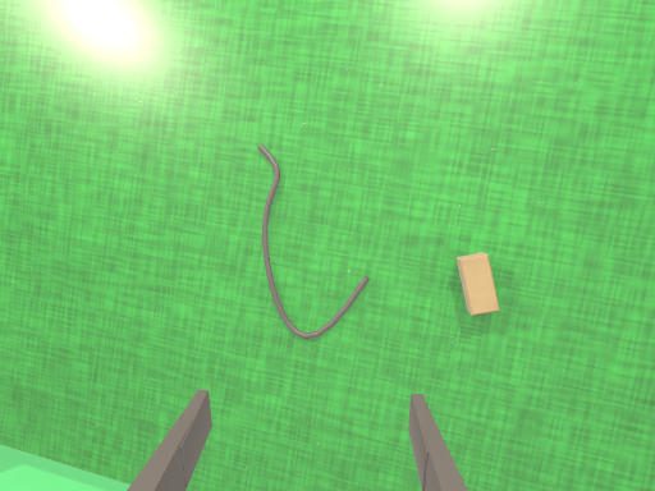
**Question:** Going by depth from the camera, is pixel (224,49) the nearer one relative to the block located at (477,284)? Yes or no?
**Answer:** No.

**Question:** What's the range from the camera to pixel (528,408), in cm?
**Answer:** 33.6

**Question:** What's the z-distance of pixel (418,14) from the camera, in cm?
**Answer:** 33.7

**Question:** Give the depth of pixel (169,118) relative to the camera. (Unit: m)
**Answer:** 0.381

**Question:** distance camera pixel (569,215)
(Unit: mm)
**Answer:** 324

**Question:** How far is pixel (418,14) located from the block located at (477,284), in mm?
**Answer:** 230

